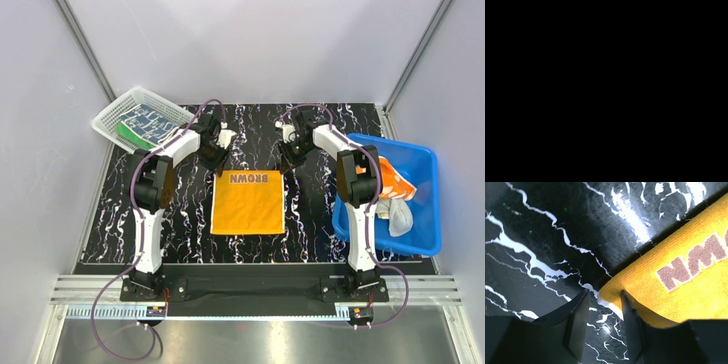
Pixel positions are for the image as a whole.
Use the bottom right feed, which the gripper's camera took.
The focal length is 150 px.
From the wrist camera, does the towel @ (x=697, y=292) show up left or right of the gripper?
Right
